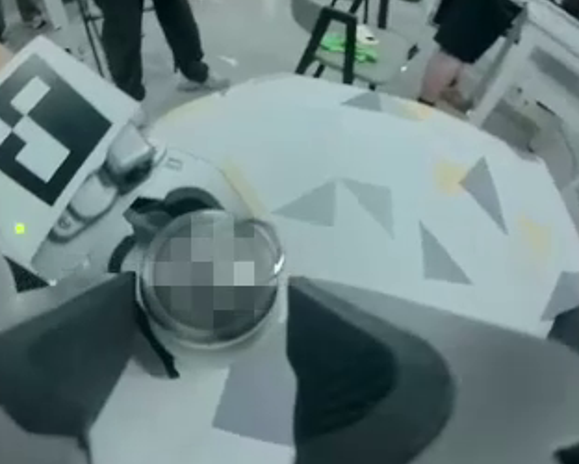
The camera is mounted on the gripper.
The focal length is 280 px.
Measured from the camera, the closer of the bench at (414, 154) and the surface at (180, 197) is the surface at (180, 197).
Seen from the camera, the surface at (370, 231) lies at a depth of 28 centimetres.
The surface at (401, 26) lies at roughly 197 centimetres from the camera.
Comparing the surface at (347, 318) and the surface at (344, 128), the more distant object is the surface at (344, 128).
In camera coordinates, the surface at (440, 125) has a depth of 36 centimetres.
The distance from the camera to the surface at (424, 253) is 28 centimetres.
As the crow flies, the surface at (424, 253) to the bench at (414, 154) is 12 centimetres.
